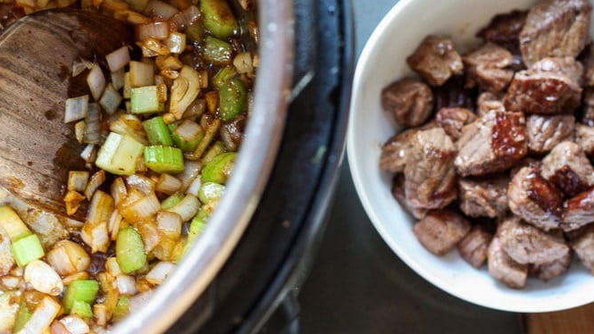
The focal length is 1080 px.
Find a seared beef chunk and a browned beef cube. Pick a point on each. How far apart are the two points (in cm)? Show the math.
Seared beef chunk: at (430, 170), depth: about 46.7 cm
Browned beef cube: at (547, 87), depth: about 46.4 cm
Difference in the image plane: about 6.1 cm
Depth difference = 46.7 - 46.4 = 0.3 cm
Distance = sqrt(difference in the image plane^2 + depth difference^2) = sqrt(6.1^2 + 0.3^2) = 6.1 cm
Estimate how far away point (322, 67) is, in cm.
36.9
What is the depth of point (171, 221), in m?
0.474
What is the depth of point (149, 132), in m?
0.481
